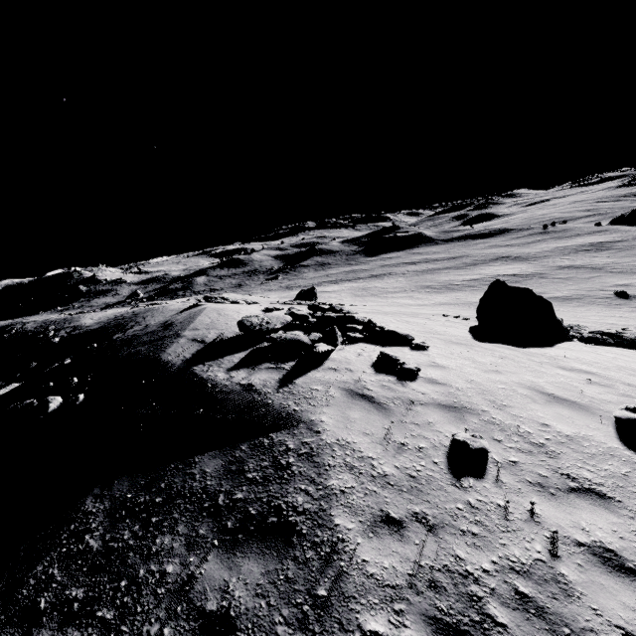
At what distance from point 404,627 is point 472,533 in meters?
1.35

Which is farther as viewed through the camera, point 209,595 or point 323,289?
point 323,289

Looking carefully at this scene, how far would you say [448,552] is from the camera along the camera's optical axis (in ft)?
11.3

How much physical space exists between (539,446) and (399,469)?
2531 mm

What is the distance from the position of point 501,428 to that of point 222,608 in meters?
4.95

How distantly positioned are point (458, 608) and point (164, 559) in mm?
3290

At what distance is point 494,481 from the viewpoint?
4.41 metres

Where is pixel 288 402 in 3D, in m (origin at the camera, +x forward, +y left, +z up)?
(6.16, 0.57, -1.65)

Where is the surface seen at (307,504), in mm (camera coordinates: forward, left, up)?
(4078, 134, -2390)

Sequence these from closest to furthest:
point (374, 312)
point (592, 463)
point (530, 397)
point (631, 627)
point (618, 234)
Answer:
point (631, 627)
point (592, 463)
point (530, 397)
point (374, 312)
point (618, 234)

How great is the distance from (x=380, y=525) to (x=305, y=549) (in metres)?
0.90

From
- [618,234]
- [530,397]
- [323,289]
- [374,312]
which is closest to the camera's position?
[530,397]

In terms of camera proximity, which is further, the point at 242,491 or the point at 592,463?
the point at 592,463

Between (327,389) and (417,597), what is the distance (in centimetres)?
391

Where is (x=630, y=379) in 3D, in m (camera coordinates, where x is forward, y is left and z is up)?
(8.34, -8.20, -1.60)

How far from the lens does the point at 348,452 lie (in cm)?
484

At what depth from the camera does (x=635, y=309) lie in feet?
92.1

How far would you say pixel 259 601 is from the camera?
10.4 ft

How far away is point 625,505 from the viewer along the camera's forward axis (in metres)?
4.14

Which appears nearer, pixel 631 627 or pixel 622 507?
pixel 631 627

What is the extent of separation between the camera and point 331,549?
3494 mm

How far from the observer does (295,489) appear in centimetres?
434

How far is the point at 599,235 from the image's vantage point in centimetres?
7862
